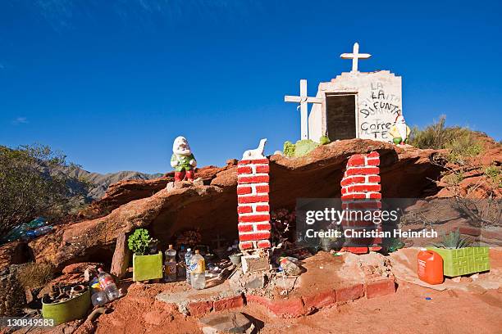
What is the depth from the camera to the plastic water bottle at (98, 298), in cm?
385.2
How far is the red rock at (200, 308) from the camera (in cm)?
356.8
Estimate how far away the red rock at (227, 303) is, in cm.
370.5
